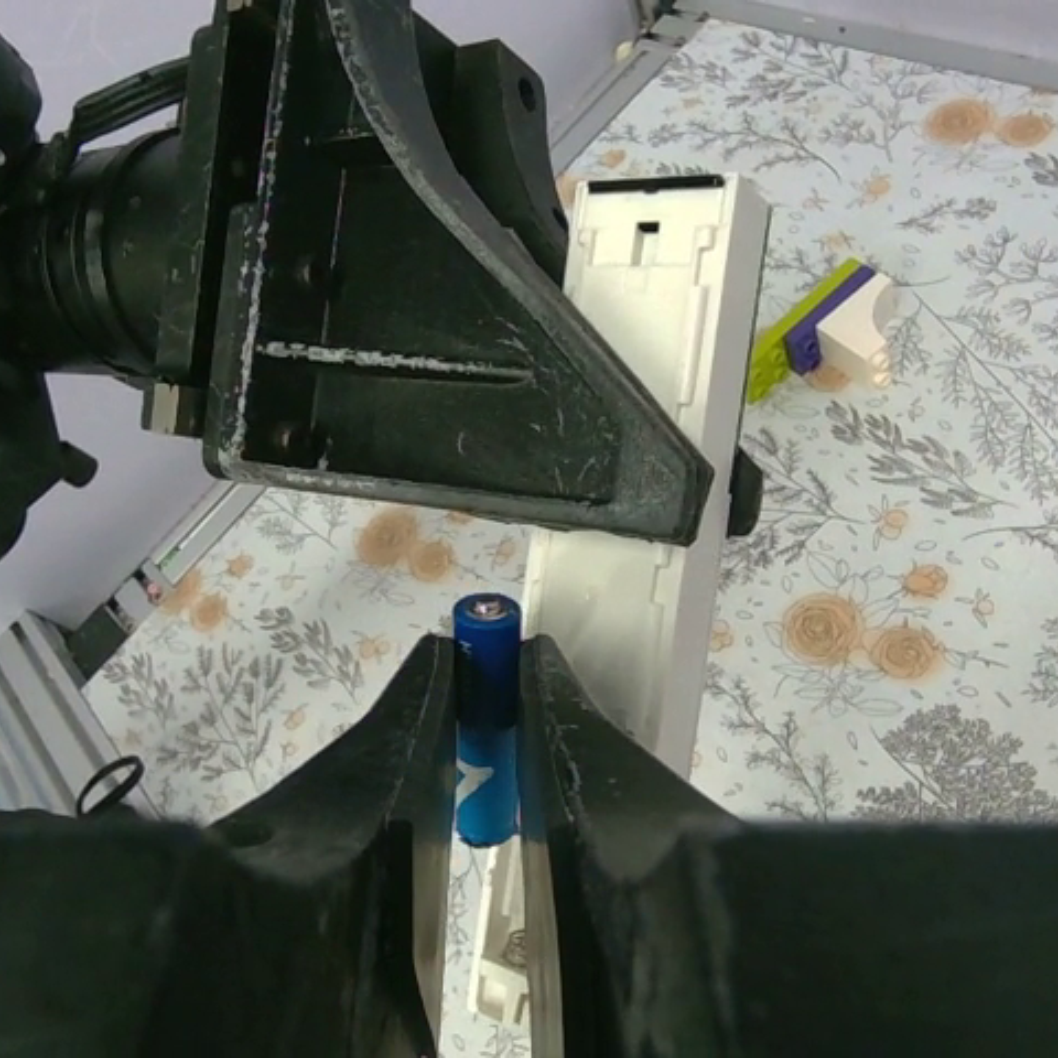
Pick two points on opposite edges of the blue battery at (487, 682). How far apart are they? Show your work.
Physical size ≈ 4.2 cm
Edge pixels: (487, 594), (487, 845)
Size in pixels = 845 - 594 = 251 px
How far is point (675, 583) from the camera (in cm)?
15.2
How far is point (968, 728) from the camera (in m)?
0.436
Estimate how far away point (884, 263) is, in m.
0.572
